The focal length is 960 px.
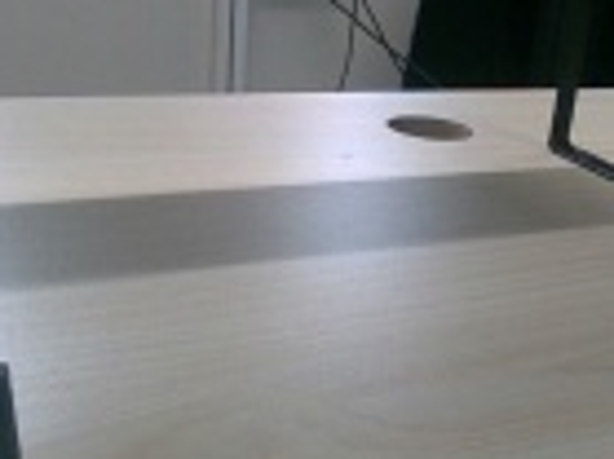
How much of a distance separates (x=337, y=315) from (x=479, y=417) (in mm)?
85

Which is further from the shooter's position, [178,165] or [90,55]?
[90,55]

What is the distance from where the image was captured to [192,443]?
0.913 feet

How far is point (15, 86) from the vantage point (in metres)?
1.721

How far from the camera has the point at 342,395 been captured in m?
0.311

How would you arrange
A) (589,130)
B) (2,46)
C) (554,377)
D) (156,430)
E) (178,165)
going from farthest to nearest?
(2,46)
(589,130)
(178,165)
(554,377)
(156,430)

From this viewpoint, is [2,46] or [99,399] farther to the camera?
[2,46]

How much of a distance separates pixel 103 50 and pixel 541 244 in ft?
4.634

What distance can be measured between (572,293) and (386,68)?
162.1 centimetres

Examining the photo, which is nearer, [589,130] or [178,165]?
[178,165]

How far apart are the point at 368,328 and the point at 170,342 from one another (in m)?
0.074

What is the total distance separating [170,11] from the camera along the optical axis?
178.1cm

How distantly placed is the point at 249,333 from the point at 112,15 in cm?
148.5

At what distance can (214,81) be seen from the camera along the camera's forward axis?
72.88 inches

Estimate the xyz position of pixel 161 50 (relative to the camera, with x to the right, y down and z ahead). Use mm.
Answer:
(-257, -317, 1798)

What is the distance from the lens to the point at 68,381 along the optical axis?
30.9 cm

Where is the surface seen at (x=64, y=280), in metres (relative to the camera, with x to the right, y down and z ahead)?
(-0.093, 0.020, 0.382)

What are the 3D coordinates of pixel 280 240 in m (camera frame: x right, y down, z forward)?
(-0.011, 0.006, 0.441)

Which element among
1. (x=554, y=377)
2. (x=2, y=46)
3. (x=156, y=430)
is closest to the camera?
(x=156, y=430)

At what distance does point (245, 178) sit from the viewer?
0.521m

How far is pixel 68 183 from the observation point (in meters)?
0.492

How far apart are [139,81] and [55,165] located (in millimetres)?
1319

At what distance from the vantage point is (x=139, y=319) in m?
0.353
